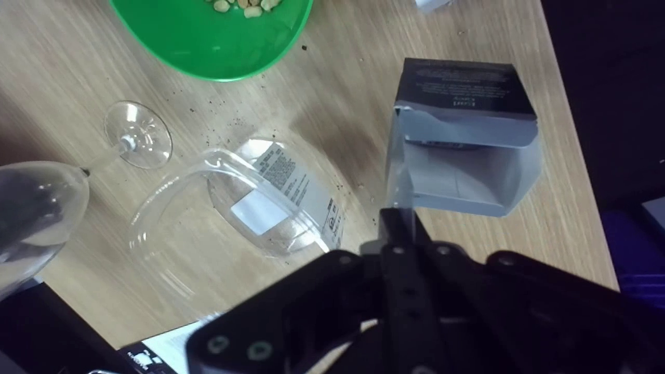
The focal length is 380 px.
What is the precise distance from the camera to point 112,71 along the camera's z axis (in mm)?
384

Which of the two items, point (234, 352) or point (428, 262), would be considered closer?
point (234, 352)

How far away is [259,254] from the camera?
479 millimetres

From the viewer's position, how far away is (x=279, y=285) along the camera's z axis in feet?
0.349

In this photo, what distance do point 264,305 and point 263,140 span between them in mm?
295

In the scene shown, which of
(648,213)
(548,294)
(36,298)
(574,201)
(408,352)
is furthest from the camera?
(36,298)

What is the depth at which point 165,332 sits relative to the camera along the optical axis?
2.015 feet

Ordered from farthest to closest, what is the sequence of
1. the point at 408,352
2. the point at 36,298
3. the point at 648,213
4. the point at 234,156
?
the point at 36,298
the point at 648,213
the point at 234,156
the point at 408,352

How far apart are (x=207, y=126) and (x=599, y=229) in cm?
40.5

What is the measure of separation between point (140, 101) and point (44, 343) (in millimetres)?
2660

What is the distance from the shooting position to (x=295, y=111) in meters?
0.366

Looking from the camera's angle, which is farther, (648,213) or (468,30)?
(648,213)

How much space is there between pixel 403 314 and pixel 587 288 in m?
0.058

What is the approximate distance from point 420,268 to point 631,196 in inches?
50.04

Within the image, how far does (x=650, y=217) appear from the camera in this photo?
1025 millimetres

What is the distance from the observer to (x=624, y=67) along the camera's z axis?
932 mm

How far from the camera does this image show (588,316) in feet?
0.328

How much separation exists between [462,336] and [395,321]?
0.018 meters

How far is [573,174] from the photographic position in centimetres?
34.9

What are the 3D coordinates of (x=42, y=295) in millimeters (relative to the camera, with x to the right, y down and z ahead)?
(-1537, 565, 2023)

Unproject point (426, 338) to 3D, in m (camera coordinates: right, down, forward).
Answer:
(0.019, 0.031, 0.078)

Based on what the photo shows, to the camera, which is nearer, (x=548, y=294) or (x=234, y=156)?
(x=548, y=294)

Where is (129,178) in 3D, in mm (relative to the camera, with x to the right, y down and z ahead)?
(-243, -12, 455)
